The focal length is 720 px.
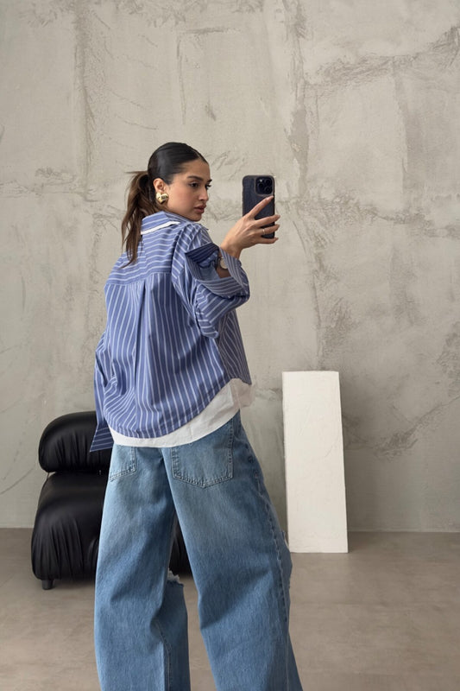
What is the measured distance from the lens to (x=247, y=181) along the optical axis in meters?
1.77

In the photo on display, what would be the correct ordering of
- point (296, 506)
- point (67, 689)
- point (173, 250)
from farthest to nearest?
point (296, 506) > point (67, 689) > point (173, 250)

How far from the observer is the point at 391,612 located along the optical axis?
9.35 ft

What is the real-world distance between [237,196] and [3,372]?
1716mm

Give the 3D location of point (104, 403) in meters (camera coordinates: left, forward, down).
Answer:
(0.31, 1.76, 0.14)

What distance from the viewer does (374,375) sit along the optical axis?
412 cm

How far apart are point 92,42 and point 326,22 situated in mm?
1337

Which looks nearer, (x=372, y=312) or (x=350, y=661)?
(x=350, y=661)

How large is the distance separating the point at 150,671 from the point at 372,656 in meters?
1.08

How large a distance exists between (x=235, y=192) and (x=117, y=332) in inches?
102

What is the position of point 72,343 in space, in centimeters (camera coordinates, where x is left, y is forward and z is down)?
(93, 421, -1)

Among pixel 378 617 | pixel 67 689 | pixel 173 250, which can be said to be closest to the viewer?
pixel 173 250

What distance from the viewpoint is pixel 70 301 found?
4.19 metres

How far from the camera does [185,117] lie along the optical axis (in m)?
4.10

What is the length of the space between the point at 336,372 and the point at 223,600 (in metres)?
2.29

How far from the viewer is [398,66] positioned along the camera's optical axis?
402 centimetres

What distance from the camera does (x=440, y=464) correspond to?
4.09 metres

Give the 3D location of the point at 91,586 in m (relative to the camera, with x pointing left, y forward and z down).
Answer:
(0.62, 3.23, 1.09)

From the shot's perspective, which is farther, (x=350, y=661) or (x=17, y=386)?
(x=17, y=386)

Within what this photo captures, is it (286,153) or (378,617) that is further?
(286,153)

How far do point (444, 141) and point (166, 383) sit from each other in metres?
3.03

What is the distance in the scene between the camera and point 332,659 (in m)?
2.45

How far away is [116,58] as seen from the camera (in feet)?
13.5
